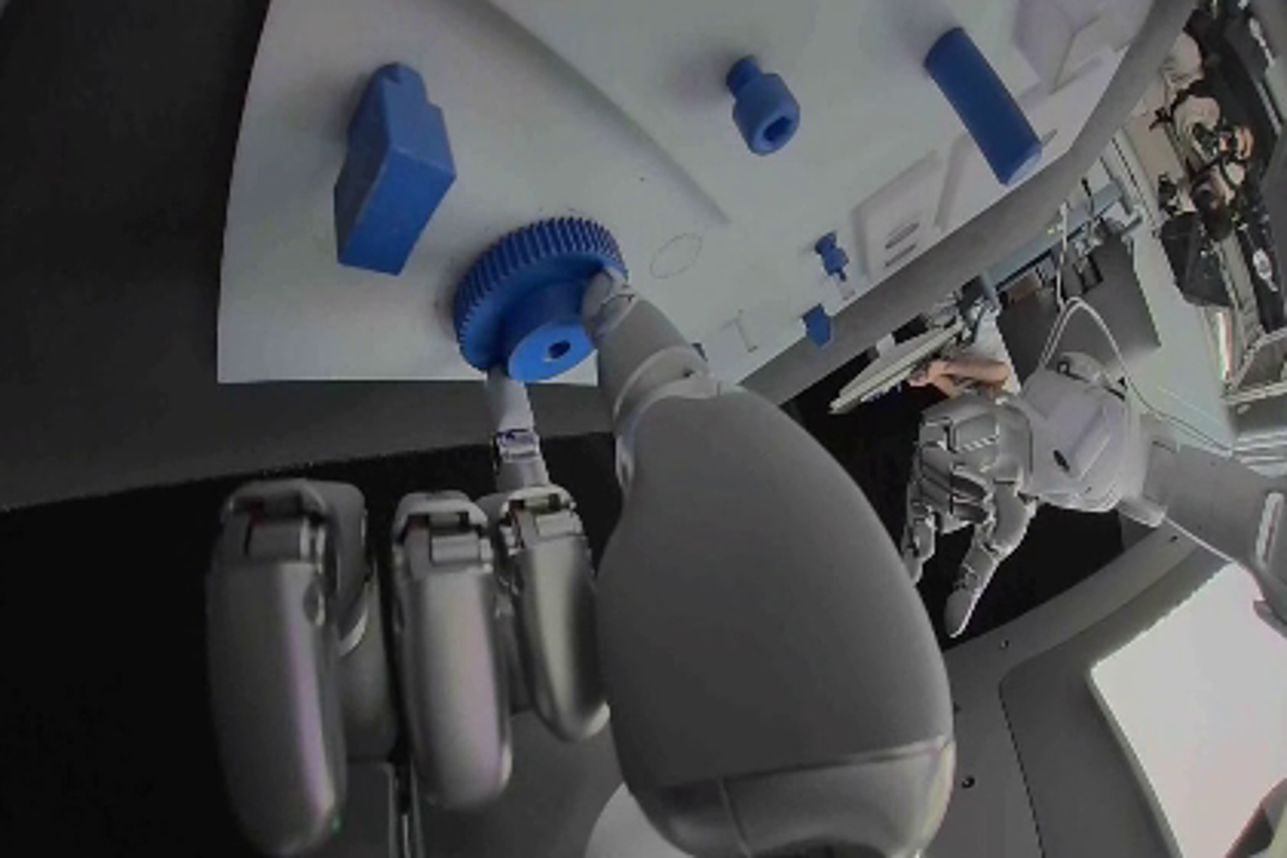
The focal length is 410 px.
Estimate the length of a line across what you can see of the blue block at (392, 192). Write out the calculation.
Physical size: about 3.0 cm
Edges: (376, 270), (417, 75)
Size in pixels = sqrt((417 - 376)^2 + (270 - 75)^2) = 199 px
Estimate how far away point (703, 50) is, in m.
0.07
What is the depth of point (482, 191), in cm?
9.1
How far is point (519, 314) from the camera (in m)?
0.12
